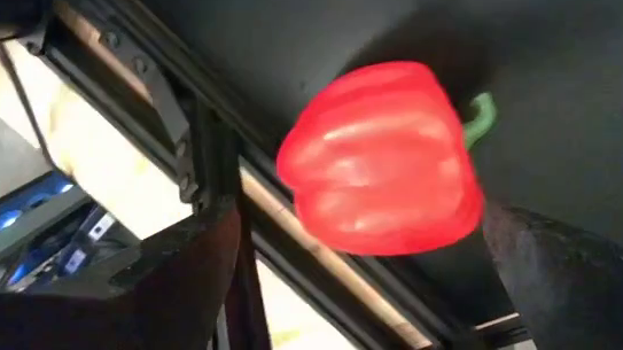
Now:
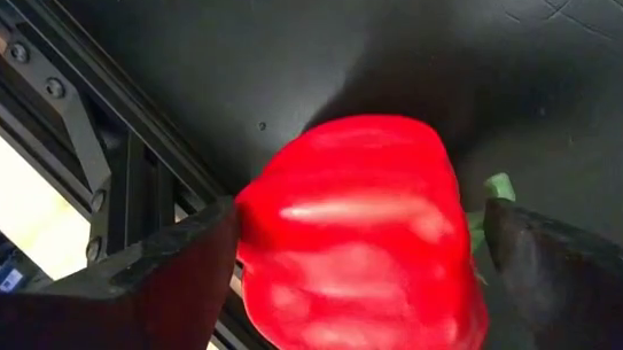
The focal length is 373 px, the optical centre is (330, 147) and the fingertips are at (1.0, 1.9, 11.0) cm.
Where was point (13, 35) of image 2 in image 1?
[106, 25]
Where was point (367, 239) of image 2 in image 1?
[381, 143]
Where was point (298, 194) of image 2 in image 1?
[325, 127]
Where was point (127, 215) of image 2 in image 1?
[205, 161]
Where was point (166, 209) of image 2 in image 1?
[232, 156]
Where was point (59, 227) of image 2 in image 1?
[141, 185]
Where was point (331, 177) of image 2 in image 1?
[348, 110]
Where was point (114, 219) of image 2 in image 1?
[196, 162]
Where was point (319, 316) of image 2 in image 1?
[353, 203]
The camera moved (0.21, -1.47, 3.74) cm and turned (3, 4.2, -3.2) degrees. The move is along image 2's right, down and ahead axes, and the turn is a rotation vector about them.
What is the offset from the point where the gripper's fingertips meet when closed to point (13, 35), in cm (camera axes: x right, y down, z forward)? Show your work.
Same point in image 1: (106, 25)
Lens distortion: small
With the camera's turn undone = (106, 25) rotated by (-3, -4.2, 3.2) degrees = (78, 28)
Shift in x = 78 - 13 = 65 px
Pixels from centre = 78 - 330 = -252 px
Depth = (focal length × move right - pixels from centre × move ahead) / shift = (373 × 0.21 - (-252) × 3.74) / 65 = (78.33 - (-942.48)) / 65 = 1020.81 / 65 = 15.7 cm
Right of the camera ≈ -13.5 cm
Down from the camera ≈ -4.8 cm
From the fingertips = (right, down, depth) - fingertips = (-13.5, -4.8, 15.7) - (1.0, 1.9, 11.0) = (-14.5, -6.7, 4.7) cm
Between the fingers? no
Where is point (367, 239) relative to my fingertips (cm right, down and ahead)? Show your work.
Same point in image 1: (381, 143)
Lens distortion: small
With the camera's turn undone = (381, 143) rotated by (-3, -4.2, 3.2) degrees = (353, 165)
Shift in y = 165 - 239 = -74 px
Pixels from centre = 165 - 147 = 18 px
Depth = (focal length × move down - pixels from centre × move ahead) / shift = (373 × (-1.47) - 18 × 3.74) / (-74) = (-548.31 - 67.32) / (-74) = -615.63 / (-74) = 8.3 cm
Right of the camera = (x - centre x) × depth / focal length = (367 - 330) × 8.3 / 373 = 0.8 cm
Down from the camera = (y - centre y) × depth / focal length = (239 - 147) × 8.3 / 373 = 2.0 cm
From the fingertips = (right, down, depth) - fingertips = (0.8, 2.0, 8.3) - (1.0, 1.9, 11.0) = (-0.2, 0.1, -2.7) cm
Between the fingers? maybe
